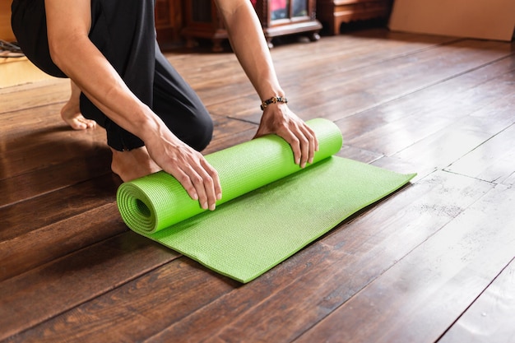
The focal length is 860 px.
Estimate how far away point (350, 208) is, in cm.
179.7
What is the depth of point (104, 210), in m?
1.852
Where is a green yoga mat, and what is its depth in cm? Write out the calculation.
Pixel: (257, 203)
Opposite edges: (132, 228), (413, 176)
Span in pixels = sqrt((413 - 132)**2 + (228 - 176)**2) = 286 px
Real span ~ 59.0 cm
Distance = focal length * real span / span in pixels = 860 * 59.0 / 286 = 177.4 cm
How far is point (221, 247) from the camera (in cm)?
166.3
